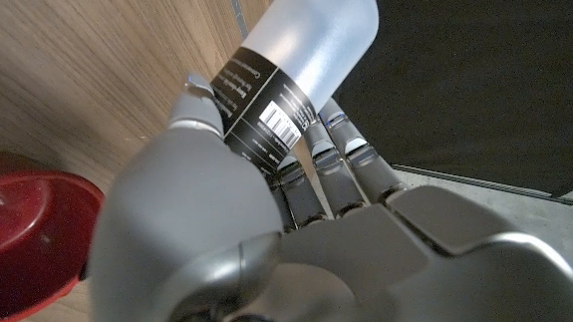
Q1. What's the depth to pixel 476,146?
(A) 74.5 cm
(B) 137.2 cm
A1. (A) 74.5 cm

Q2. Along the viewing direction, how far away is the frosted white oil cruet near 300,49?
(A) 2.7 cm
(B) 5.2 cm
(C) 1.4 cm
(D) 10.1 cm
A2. (D) 10.1 cm

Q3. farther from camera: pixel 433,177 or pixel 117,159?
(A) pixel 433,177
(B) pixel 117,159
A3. (A) pixel 433,177

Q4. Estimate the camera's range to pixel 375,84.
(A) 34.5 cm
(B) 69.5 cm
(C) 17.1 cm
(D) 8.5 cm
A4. (B) 69.5 cm

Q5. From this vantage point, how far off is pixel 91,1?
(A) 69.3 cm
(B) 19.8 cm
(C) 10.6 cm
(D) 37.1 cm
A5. (B) 19.8 cm

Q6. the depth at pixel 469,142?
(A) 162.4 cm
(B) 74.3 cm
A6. (B) 74.3 cm

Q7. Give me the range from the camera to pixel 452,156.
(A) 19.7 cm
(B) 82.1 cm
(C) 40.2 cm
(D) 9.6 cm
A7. (B) 82.1 cm

